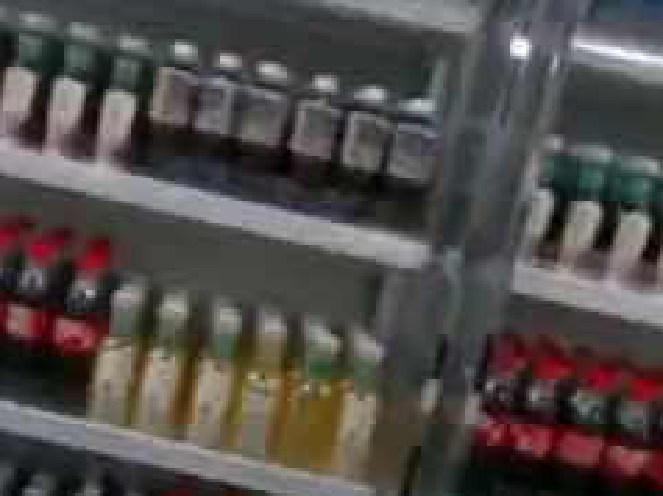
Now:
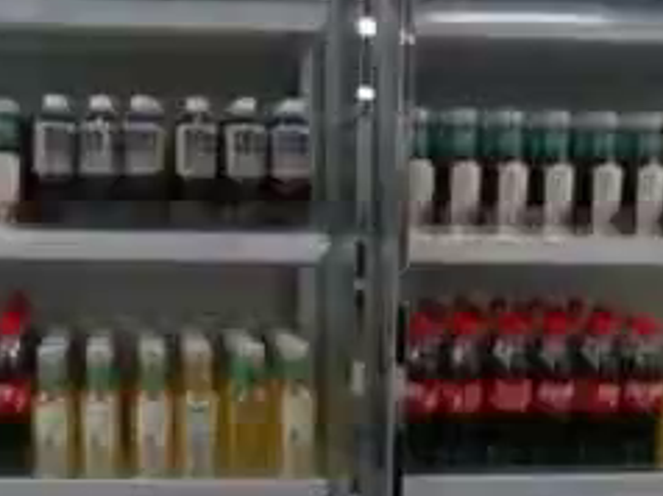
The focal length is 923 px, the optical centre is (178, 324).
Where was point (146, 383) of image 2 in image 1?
[214, 352]
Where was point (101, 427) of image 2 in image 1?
[160, 385]
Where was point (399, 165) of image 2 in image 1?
[520, 190]
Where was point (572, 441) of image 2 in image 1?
out of view
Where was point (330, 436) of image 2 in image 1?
[386, 446]
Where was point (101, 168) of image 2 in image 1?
[215, 128]
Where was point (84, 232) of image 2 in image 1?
[186, 188]
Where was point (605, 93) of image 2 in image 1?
out of view
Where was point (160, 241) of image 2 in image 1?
[259, 213]
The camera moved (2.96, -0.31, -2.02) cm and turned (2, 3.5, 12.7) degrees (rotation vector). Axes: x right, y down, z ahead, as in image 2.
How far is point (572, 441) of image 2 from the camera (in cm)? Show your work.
Match in image 1: out of view, so can't triangulate
Estimated depth ≈ 141.4 cm
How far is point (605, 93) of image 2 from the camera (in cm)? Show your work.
Match in image 1: out of view, so can't triangulate
Estimated depth ≈ 165.4 cm
